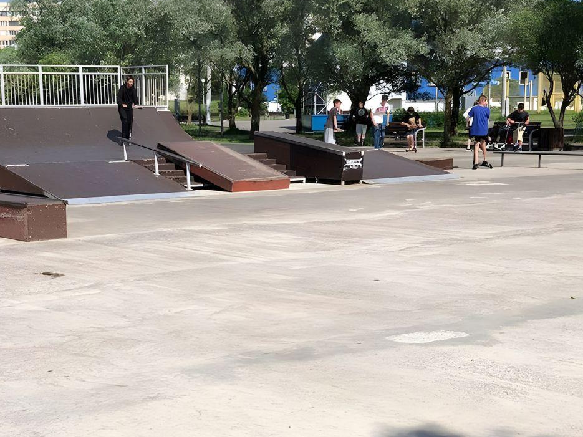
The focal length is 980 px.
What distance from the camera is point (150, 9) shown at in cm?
4181

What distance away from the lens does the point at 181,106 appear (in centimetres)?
7568

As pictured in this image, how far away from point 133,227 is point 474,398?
8973 millimetres

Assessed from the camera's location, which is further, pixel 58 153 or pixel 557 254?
pixel 58 153

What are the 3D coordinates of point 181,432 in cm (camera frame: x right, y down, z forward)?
(-57, 111, 506)

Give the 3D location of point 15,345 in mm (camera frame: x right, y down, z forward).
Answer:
(-1958, 905, 6952)

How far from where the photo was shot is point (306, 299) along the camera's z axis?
8.61 m

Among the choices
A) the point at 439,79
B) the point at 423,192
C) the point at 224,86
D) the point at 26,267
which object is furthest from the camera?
the point at 224,86

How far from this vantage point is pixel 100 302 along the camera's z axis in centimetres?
852

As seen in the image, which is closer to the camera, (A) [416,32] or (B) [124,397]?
(B) [124,397]

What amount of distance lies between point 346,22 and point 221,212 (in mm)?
26239

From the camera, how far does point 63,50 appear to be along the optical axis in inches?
2488

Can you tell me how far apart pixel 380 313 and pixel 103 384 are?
282 cm

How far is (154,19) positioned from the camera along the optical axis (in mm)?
41999

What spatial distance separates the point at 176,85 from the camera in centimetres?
4447

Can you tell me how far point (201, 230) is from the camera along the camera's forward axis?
13518 mm

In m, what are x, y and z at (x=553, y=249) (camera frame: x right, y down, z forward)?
(3.10, 0.36, 11.56)

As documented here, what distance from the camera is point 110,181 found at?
18721 mm

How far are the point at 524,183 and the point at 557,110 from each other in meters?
58.0

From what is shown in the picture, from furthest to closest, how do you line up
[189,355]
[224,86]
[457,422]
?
[224,86], [189,355], [457,422]

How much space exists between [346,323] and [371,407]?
2.18 m

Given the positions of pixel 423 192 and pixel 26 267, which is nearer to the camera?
pixel 26 267

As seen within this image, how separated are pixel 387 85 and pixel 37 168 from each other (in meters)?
30.7
